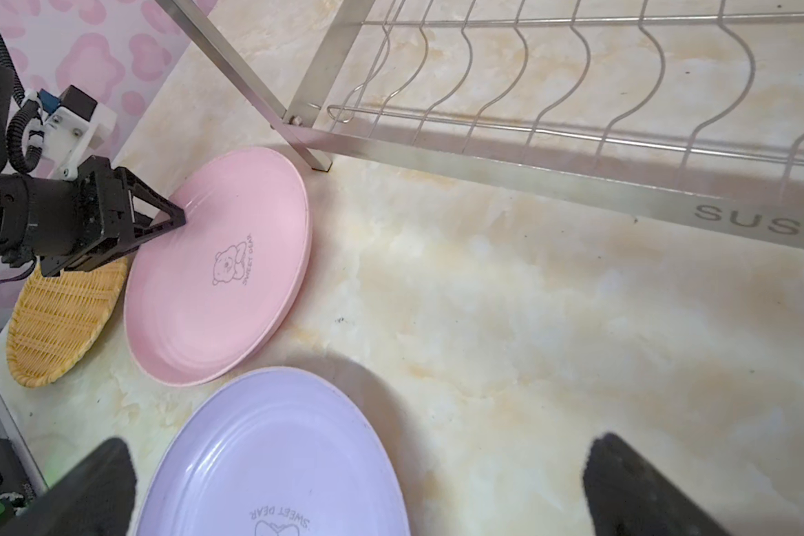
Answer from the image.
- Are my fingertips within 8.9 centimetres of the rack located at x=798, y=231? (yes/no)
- No
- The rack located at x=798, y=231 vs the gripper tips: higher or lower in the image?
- Higher
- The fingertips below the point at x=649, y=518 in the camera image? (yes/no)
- No
